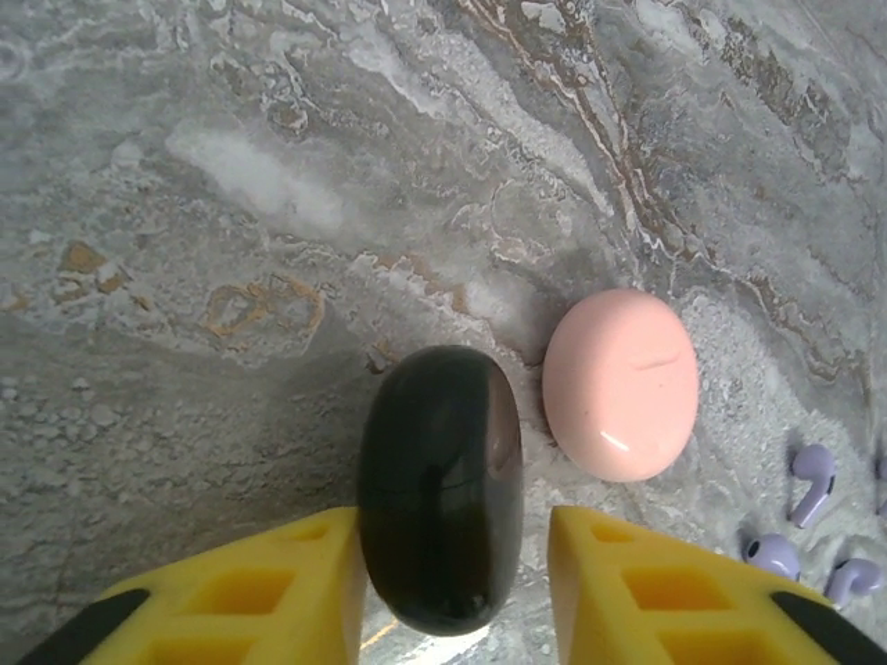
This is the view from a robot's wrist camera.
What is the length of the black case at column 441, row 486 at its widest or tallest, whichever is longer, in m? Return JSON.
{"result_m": 0.045}
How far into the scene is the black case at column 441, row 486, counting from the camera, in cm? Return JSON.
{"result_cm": 7.8}
